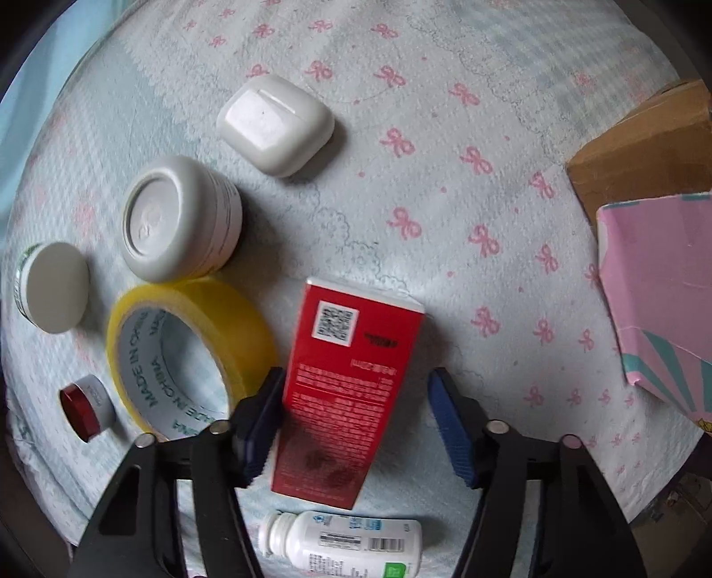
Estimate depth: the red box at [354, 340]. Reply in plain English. The camera sees the red box at [354, 340] at a depth of 0.087 m.
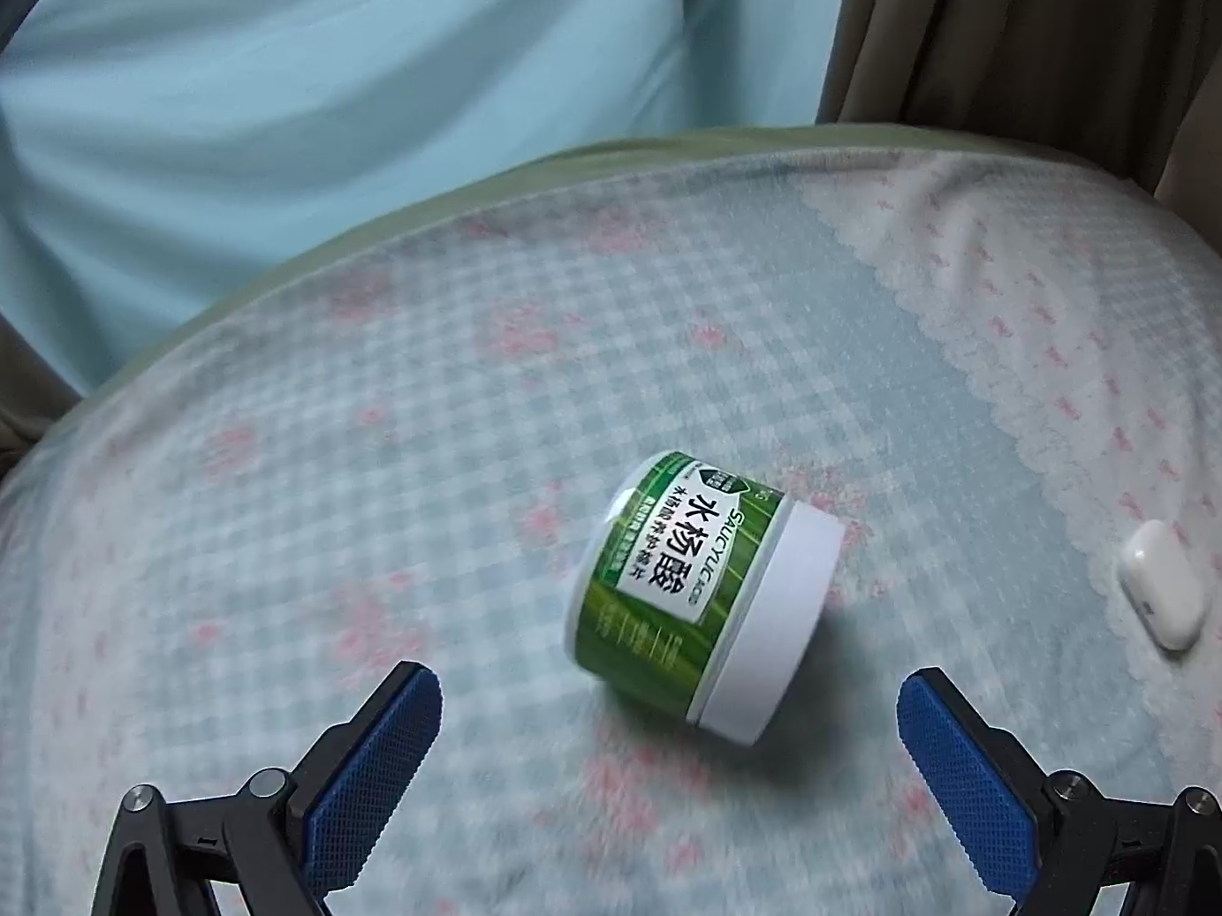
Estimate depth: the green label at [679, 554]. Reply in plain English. The camera sees the green label at [679, 554] at a depth of 0.123 m.
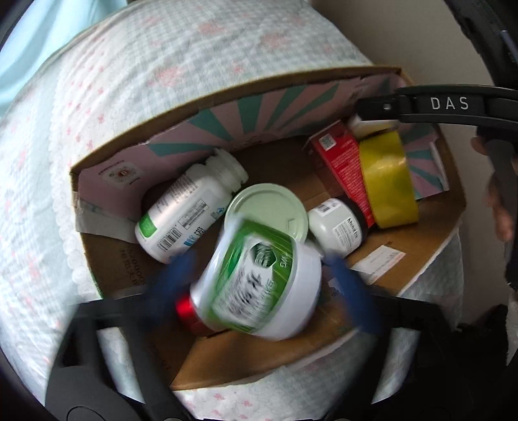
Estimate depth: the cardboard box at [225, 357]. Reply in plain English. The camera sees the cardboard box at [225, 357] at a depth of 0.106 m.
